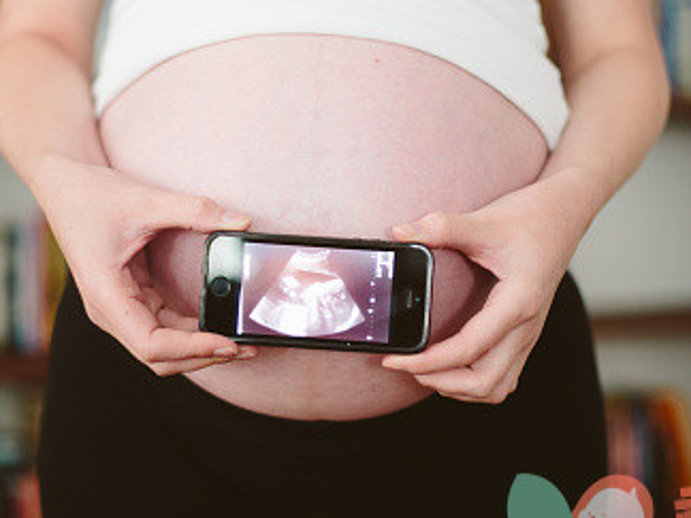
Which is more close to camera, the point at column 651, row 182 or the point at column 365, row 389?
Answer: the point at column 365, row 389
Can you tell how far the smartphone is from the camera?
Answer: about 0.784 meters
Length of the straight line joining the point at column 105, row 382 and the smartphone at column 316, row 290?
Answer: about 0.157 meters
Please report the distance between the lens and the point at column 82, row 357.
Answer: about 0.846 meters
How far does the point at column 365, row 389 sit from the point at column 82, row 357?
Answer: about 0.182 meters
